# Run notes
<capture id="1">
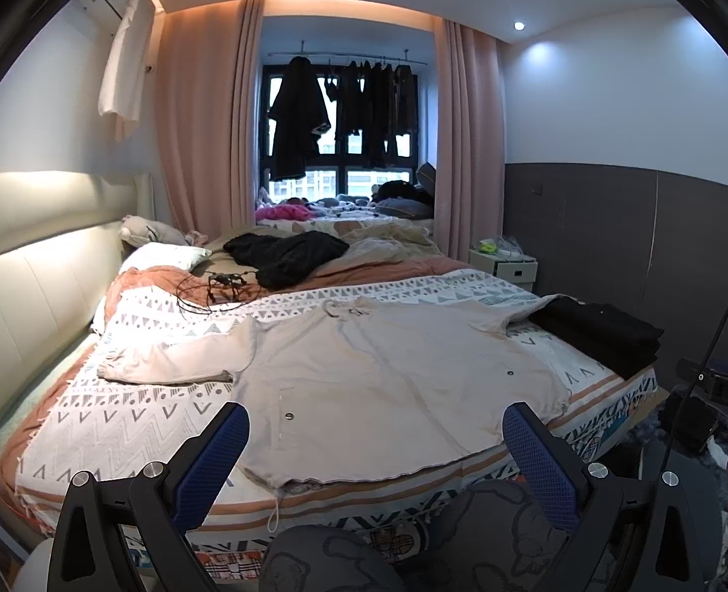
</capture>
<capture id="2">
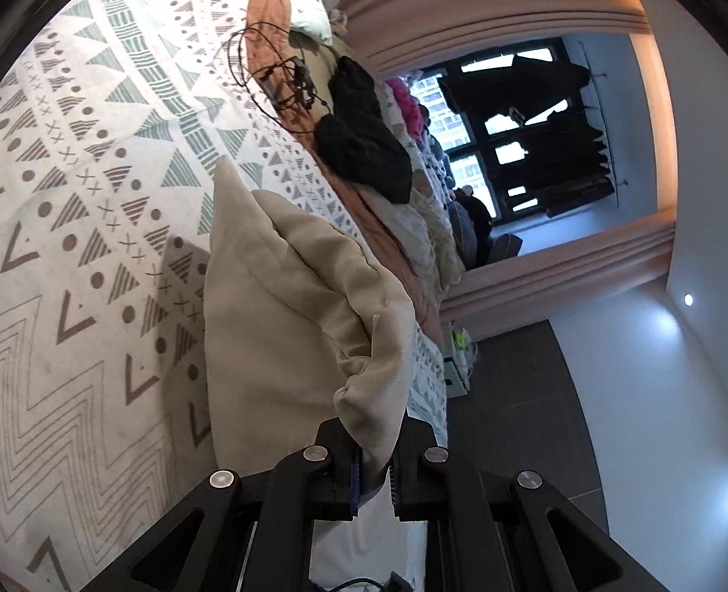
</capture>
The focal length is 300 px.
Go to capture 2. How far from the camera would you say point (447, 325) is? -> 6.1 ft
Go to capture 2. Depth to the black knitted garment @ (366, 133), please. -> 2.8 ft
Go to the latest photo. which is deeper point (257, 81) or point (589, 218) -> point (589, 218)
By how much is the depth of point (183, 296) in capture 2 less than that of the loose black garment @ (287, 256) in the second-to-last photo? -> 3.2 ft
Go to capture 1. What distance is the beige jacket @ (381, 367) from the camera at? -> 2.1 ft
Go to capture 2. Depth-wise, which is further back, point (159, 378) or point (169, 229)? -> point (169, 229)
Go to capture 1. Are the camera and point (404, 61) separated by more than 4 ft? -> yes
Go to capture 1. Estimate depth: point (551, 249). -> 5.9 ft
